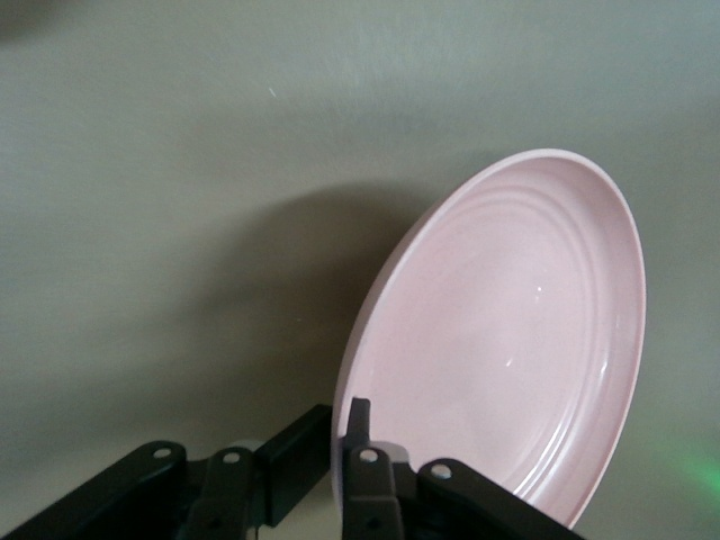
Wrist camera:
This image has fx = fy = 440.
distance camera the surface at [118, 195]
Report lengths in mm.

The camera is 193 mm from the surface at [118, 195].

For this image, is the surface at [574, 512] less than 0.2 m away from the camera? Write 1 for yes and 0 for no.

0

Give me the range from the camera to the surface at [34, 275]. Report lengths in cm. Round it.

Around 19 cm.

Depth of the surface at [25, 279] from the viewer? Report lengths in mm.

It's 187 mm away.

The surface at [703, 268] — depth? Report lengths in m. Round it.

Approximately 0.38 m.

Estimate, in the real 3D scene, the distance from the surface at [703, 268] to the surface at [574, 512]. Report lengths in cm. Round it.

Roughly 27 cm.

